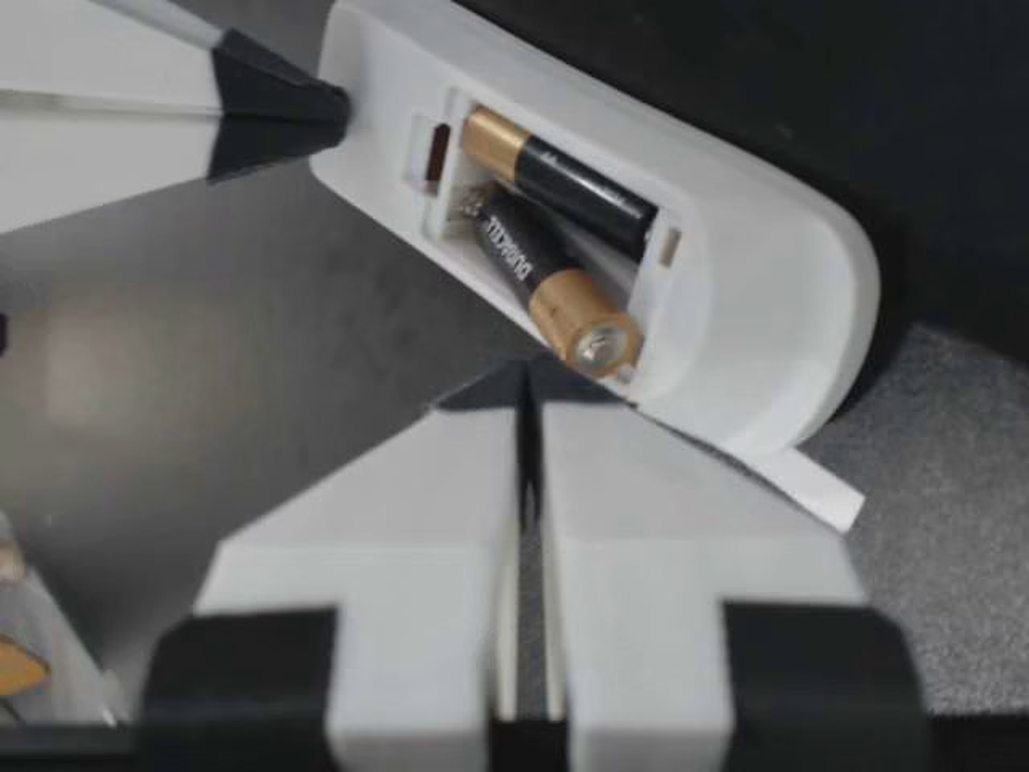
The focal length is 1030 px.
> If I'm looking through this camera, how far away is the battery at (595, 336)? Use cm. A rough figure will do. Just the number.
17
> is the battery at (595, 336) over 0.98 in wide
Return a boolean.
False
